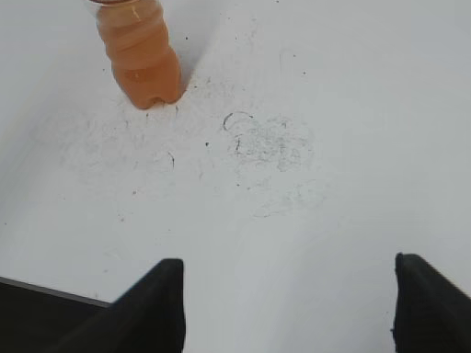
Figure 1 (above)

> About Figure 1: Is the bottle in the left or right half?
Left
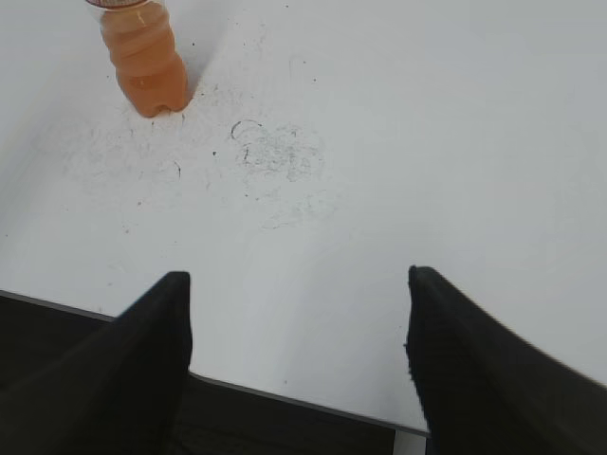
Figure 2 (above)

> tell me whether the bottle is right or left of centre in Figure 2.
Left
